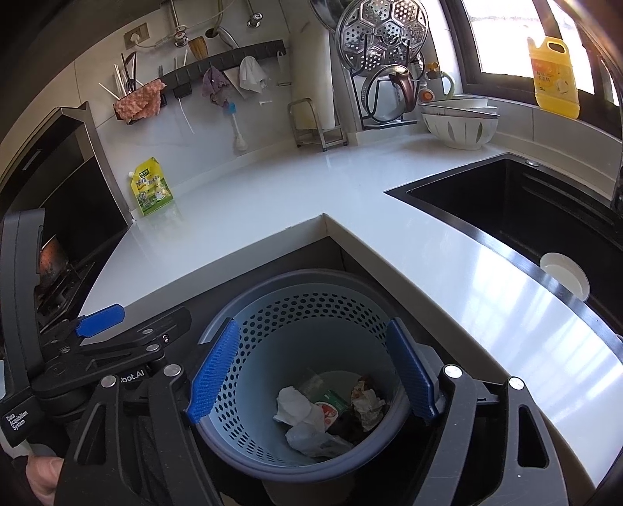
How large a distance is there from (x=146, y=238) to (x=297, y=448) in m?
0.529

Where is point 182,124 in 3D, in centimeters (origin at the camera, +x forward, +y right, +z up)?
(60.5, -43.3, 46.6)

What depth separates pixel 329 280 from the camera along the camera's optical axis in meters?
0.320

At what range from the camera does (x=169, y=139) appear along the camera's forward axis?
2.015 feet

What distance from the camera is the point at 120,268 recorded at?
14.73 inches

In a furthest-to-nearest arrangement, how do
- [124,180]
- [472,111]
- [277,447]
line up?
[124,180] → [472,111] → [277,447]

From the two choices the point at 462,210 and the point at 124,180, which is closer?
the point at 462,210

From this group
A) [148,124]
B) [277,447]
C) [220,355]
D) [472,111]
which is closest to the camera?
[220,355]

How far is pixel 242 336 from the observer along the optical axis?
1.107 ft

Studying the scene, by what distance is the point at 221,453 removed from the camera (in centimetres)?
16.2

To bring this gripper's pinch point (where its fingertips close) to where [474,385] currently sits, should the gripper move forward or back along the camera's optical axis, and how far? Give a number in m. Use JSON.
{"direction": "back", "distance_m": 0.067}

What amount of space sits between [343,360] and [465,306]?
0.322m

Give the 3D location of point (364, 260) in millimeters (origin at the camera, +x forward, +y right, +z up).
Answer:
(254, 55, 5)

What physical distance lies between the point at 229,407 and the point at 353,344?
221 millimetres

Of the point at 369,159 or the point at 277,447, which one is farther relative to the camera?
the point at 369,159

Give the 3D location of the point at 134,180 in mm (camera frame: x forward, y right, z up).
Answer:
(610, -607, 291)

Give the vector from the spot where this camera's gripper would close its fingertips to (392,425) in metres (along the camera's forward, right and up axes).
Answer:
(0.028, 0.064, -0.094)

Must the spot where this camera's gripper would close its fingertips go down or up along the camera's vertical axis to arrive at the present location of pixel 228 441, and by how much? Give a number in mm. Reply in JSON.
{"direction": "down", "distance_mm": 147}

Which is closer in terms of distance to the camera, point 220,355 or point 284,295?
point 220,355

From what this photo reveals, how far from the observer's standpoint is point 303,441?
0.314 metres

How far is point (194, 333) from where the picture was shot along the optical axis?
32.8 cm

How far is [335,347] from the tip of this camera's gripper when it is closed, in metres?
0.305

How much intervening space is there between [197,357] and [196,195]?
65.7cm

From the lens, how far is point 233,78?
562 millimetres

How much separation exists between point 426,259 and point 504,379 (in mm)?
125

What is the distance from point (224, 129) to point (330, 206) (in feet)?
1.985

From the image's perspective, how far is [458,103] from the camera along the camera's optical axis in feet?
1.150
